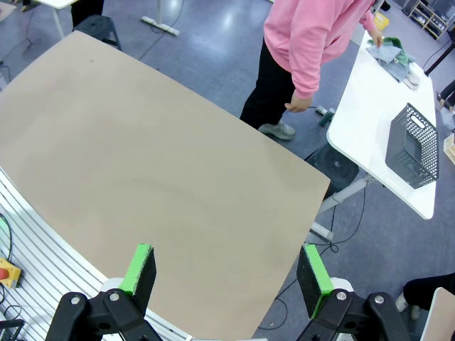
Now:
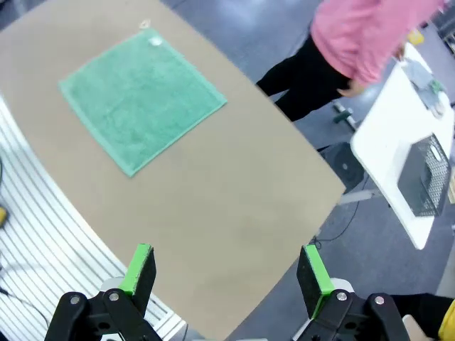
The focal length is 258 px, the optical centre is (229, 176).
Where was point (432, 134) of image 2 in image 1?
[408, 104]
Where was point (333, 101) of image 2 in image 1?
[315, 107]
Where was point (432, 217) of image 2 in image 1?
[433, 185]
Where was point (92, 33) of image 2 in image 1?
[66, 96]
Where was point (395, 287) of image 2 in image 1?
[425, 268]
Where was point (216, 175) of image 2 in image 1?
[200, 196]
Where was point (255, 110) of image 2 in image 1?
[225, 130]
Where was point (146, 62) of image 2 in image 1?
[118, 112]
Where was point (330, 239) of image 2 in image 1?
[345, 239]
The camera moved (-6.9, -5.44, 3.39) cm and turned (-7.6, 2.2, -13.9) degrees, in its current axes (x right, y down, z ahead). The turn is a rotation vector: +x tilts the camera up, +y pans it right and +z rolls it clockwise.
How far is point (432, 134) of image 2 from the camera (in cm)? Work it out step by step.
In image 1: (408, 104)
Lens distortion: too large to triangulate
Depth by eye: about 81.5 cm
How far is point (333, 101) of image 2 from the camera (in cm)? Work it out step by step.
In image 1: (315, 107)
Lens distortion: too large to triangulate
Depth by eye: about 201.6 cm
